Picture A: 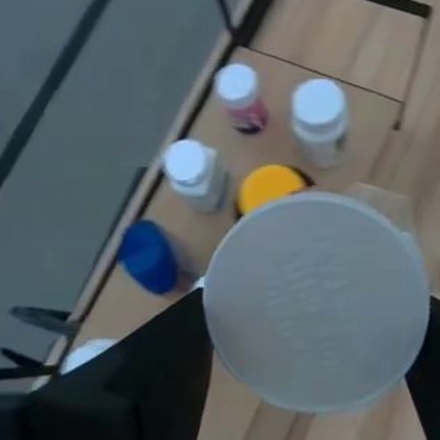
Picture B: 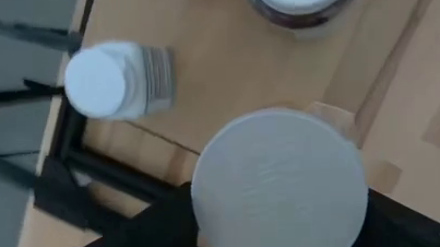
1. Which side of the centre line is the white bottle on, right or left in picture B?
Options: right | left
left
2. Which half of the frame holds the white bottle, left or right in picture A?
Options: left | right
right
